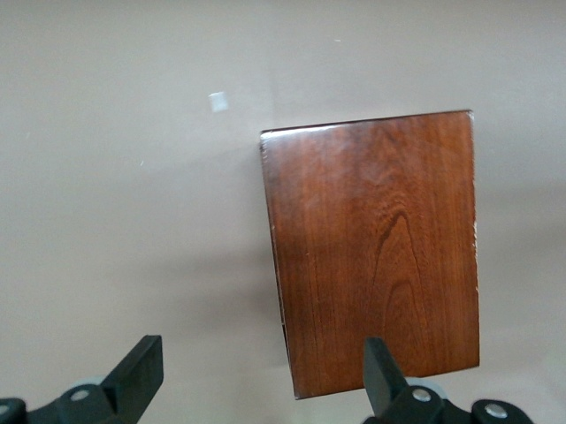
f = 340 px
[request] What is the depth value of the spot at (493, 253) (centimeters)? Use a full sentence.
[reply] From the viewpoint of this photo, the spot at (493, 253) is 67 cm away.
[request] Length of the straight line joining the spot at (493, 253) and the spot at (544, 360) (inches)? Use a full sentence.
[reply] Measured point to point, the spot at (493, 253) and the spot at (544, 360) are 11 in apart.
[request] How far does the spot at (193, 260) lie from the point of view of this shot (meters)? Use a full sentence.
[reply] The depth of the spot at (193, 260) is 0.61 m.
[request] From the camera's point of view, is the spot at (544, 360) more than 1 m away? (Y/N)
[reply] N
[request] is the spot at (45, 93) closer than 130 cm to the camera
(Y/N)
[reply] Y
